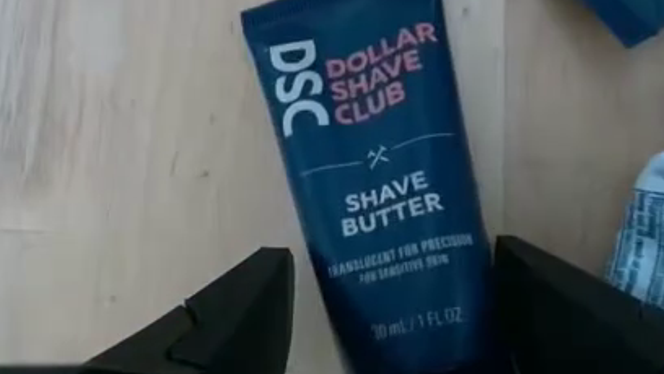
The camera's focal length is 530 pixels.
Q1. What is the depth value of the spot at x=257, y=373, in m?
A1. It's 0.080 m away.

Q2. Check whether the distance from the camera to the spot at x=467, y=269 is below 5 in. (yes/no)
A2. Yes

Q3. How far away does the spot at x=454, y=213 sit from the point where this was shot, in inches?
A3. That's 3.5 in.

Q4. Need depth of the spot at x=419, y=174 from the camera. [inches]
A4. The camera is 3.5 in from the spot at x=419, y=174.

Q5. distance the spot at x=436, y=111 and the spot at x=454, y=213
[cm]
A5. About 1.8 cm.

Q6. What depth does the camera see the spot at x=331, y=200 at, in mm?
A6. It's roughly 92 mm from the lens.

